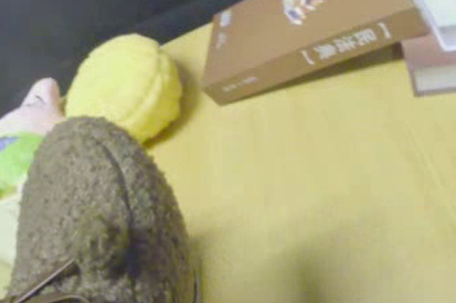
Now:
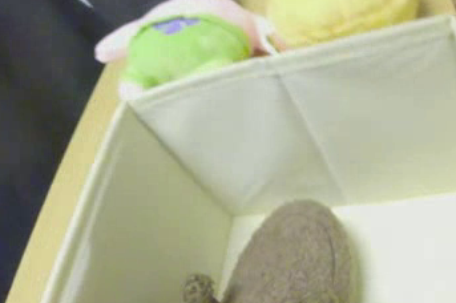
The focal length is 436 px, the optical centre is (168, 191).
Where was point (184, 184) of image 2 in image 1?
out of view
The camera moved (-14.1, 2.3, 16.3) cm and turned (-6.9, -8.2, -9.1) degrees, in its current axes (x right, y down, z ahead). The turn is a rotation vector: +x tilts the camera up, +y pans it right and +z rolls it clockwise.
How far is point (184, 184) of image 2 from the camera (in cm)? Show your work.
In image 1: out of view, so can't triangulate
Depth by eye ≈ 31.3 cm
